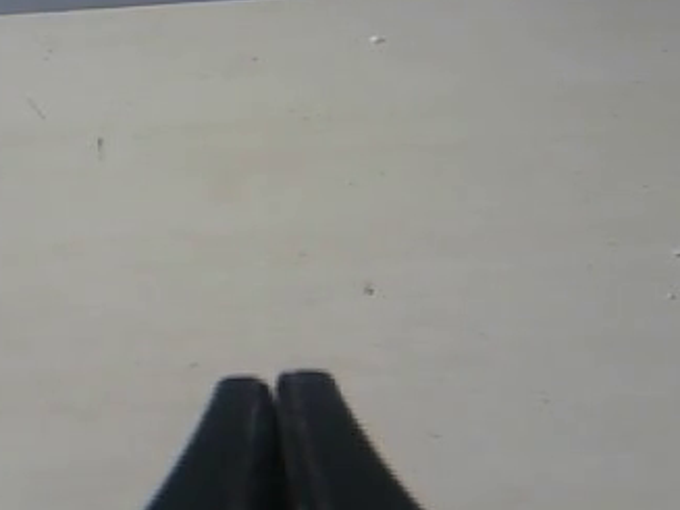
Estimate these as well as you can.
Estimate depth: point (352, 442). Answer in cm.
Roughly 9.9 cm from the viewpoint.
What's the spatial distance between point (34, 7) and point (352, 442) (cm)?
Roughly 72.7 cm.
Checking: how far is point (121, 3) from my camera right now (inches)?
I'd say 29.9 in.
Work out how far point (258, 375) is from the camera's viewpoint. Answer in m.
0.381 m or so.
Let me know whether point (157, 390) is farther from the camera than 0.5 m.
no
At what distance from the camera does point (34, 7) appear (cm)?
About 75.6 cm from the camera.
